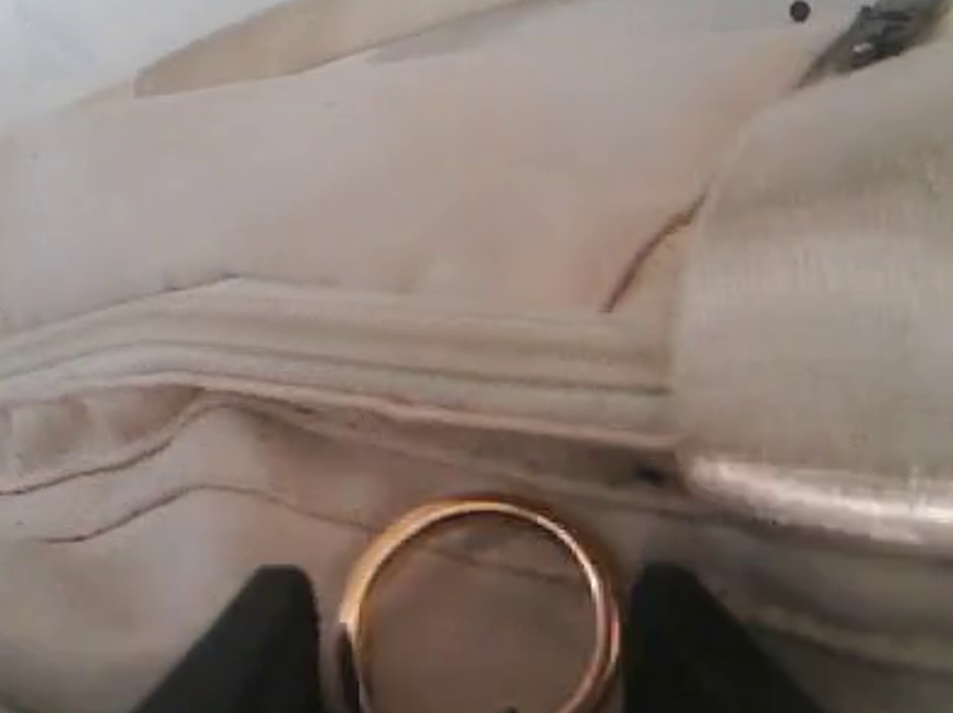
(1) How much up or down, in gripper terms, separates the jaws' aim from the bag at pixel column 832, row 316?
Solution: up: 38 millimeters
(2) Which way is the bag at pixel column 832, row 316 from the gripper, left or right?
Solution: right
